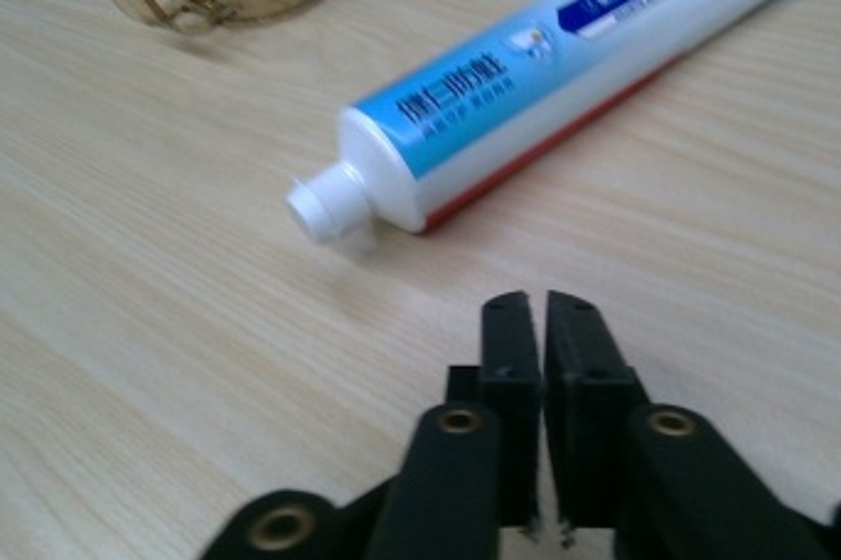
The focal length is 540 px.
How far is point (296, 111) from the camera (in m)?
0.192
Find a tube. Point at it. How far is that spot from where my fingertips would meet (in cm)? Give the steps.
Where the fingertips would meet: pixel (523, 325), depth ≈ 11.2 cm
Tube: pixel (453, 126), depth ≈ 13.8 cm
Forward = object depth - fingertip depth = 13.8 - 11.2 = 2.6 cm
Right of the fingertips ≈ -1.6 cm
Down from the fingertips ≈ -5.0 cm
Total distance = √(forward² + right² + down²) = √(2.6² + (-1.6)² + (-5.0)²) = 5.9 cm
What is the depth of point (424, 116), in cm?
13.5
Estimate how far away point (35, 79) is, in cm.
21.7
